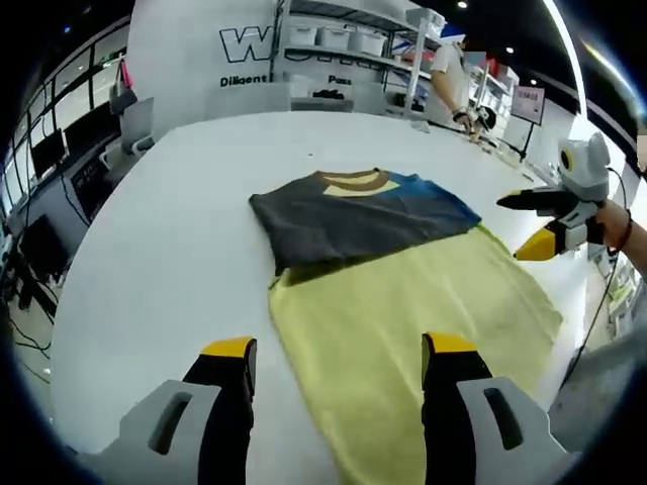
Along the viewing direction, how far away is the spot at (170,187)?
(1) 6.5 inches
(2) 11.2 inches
2

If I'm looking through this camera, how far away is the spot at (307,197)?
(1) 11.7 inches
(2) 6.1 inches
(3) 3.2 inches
1

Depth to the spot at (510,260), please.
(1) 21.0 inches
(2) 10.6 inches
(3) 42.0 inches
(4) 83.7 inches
2

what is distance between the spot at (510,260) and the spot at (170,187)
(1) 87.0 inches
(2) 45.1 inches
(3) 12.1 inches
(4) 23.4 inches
4

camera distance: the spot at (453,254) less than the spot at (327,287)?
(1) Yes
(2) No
2

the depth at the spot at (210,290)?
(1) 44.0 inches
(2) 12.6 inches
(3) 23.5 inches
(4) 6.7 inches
4

